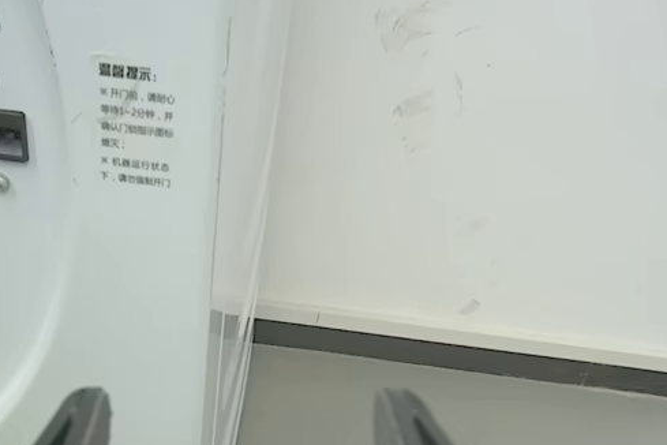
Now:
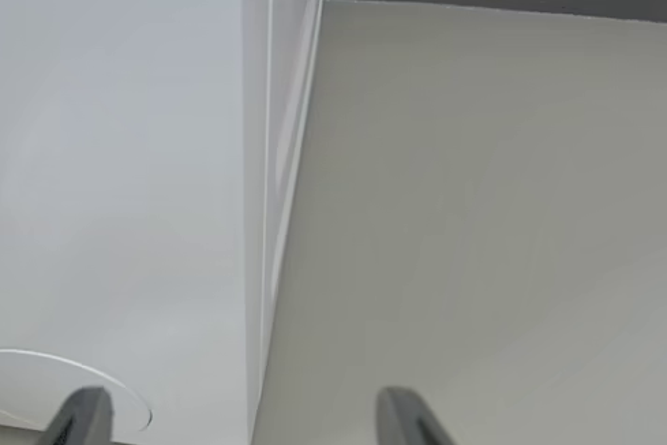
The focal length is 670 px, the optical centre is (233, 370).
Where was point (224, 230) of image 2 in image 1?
out of view
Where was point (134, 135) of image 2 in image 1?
out of view
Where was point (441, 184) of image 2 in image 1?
out of view
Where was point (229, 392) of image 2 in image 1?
out of view
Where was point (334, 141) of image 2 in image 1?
out of view
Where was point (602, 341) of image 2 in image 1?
out of view
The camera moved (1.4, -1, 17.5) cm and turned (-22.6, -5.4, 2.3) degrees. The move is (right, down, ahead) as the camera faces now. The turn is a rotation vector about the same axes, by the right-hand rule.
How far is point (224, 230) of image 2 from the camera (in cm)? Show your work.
In image 1: out of view, so can't triangulate
Estimated depth: about 24.8 cm
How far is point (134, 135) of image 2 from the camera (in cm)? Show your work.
In image 1: out of view, so can't triangulate
Estimated depth: about 21.6 cm
